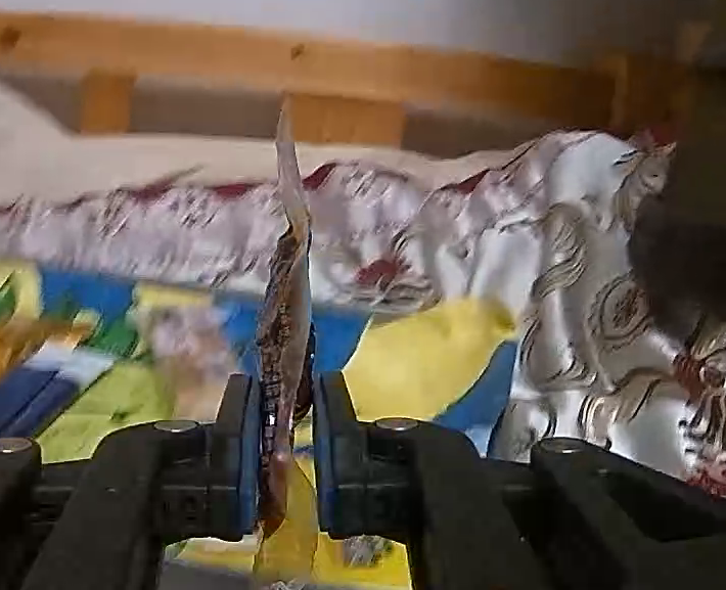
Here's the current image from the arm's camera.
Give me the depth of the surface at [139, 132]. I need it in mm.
~690 mm
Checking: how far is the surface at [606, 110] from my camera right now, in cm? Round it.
~72 cm
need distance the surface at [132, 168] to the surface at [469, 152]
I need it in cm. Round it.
~31 cm
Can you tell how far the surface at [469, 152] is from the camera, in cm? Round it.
~72 cm
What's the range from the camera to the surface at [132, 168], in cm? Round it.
~62 cm
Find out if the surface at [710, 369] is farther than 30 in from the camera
No
